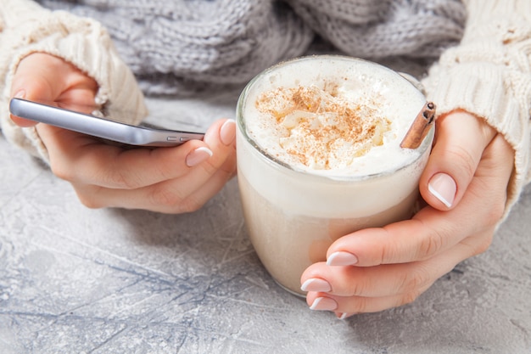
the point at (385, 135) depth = 0.400 metres.
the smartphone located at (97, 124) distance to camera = 0.393 metres.
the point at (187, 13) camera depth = 0.577 metres.
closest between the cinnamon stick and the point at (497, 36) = The cinnamon stick.
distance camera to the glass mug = 0.381 metres.
